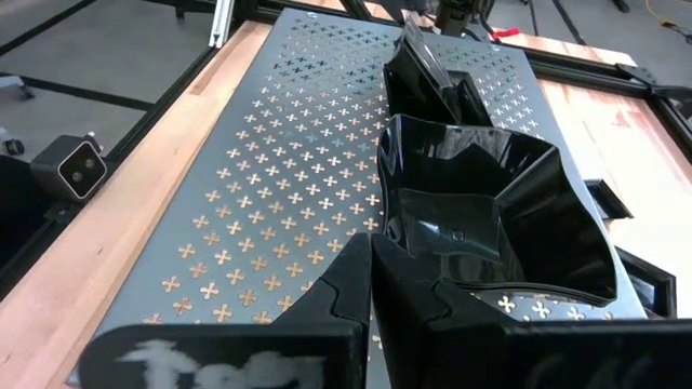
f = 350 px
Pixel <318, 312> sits 2.4 inches from the camera.
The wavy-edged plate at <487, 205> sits 7.0 inches from the camera.
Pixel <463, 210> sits 6.9 inches from the camera.
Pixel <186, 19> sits 92.9 inches from the camera.
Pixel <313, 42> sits 11.2 inches from the camera.
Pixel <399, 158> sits 6.6 inches from the camera.
